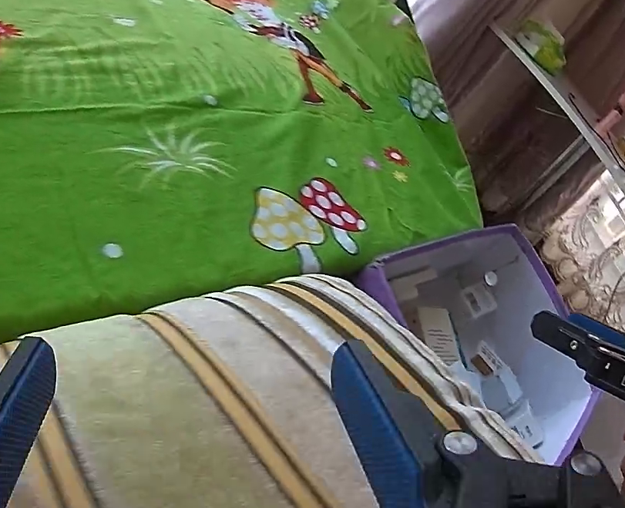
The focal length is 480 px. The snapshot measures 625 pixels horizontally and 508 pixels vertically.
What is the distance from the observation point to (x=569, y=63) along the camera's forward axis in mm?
1492

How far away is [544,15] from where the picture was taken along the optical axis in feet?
3.956

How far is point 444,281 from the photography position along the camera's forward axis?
1.725ft

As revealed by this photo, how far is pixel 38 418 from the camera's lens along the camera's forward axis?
87 millimetres

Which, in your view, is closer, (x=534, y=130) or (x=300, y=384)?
(x=300, y=384)

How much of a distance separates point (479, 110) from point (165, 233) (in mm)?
1564

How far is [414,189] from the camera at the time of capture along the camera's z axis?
1.579 feet

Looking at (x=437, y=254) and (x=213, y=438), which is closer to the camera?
(x=213, y=438)

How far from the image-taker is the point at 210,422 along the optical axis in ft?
0.512

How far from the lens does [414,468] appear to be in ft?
0.252

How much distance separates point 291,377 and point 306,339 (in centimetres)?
3.1

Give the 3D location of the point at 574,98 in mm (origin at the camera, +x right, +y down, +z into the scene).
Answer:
(764, -401, 1141)

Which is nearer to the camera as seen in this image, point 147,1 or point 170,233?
point 170,233

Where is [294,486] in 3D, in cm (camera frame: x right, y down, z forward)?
(-0.2, 7.7, 14.5)

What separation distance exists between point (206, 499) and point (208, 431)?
0.027m

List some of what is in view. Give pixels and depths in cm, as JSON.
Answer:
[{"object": "striped cushion", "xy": [123, 456], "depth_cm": 13.3}, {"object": "green cartoon bedsheet", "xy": [46, 148], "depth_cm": 26.0}]

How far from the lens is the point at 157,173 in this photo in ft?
0.995

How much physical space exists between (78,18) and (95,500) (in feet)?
1.307
